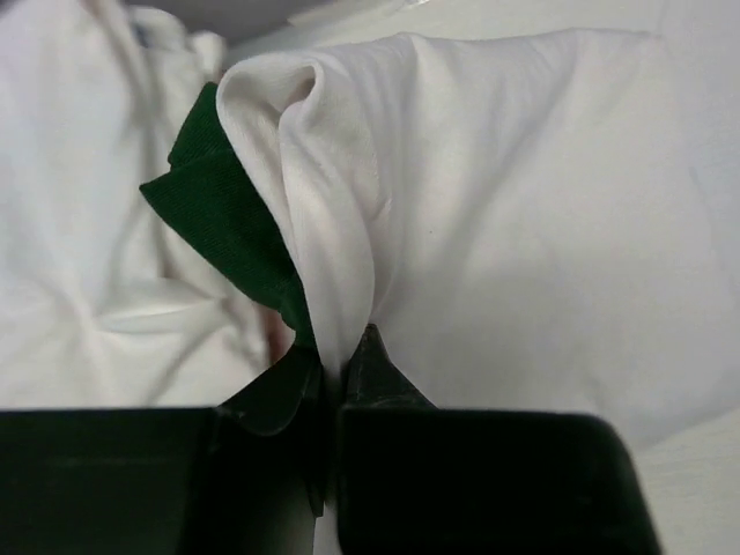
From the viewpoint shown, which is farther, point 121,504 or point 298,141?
point 298,141

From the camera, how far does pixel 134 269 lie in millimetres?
229

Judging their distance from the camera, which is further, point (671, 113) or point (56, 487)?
point (671, 113)

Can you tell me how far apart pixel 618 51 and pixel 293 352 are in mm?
255

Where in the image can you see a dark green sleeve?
(219,220)

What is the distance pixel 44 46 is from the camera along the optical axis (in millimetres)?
225

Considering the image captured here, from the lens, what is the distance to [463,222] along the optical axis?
0.234m

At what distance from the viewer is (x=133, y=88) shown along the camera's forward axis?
221mm

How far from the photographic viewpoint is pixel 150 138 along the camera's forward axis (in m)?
0.224

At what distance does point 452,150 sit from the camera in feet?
0.739

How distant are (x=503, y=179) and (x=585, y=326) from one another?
0.298 feet

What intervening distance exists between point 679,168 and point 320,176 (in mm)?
224

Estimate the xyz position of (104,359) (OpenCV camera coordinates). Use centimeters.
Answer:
(-13.6, 4.1, 23.9)

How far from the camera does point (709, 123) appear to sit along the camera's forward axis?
0.249 metres

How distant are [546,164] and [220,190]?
0.183 meters

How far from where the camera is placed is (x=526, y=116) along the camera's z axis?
239 mm

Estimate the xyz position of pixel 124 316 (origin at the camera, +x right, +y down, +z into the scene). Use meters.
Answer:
(-0.123, 0.018, 0.233)

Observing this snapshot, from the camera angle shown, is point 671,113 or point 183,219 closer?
point 183,219
